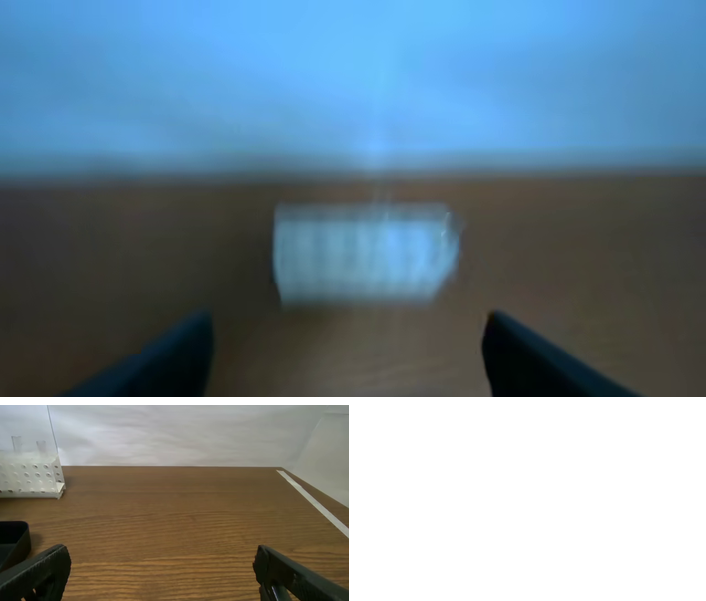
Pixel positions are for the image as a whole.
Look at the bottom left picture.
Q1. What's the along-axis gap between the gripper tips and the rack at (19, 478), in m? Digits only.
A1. 0.270

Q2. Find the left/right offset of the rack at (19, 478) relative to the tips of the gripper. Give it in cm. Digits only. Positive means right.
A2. -32.3

